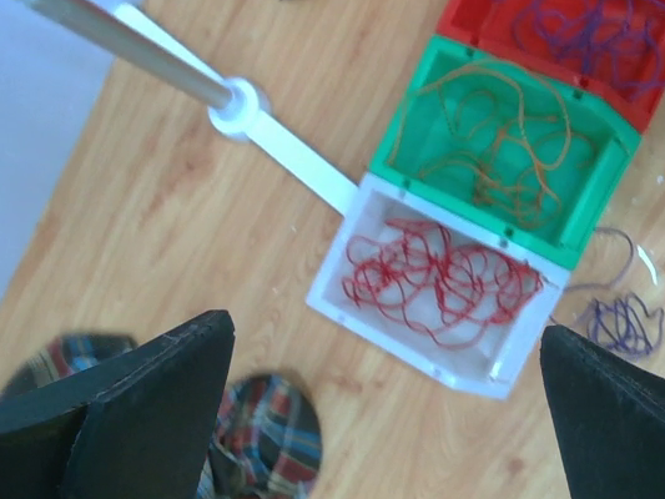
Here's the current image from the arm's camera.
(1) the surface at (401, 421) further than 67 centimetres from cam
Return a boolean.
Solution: false
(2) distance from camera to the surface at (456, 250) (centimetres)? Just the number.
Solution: 48.1
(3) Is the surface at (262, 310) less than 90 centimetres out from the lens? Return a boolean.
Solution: true
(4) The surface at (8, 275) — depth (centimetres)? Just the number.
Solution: 67.9
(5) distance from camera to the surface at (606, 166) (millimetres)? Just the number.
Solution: 406
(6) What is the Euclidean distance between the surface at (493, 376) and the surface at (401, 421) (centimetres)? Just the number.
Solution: 11.4
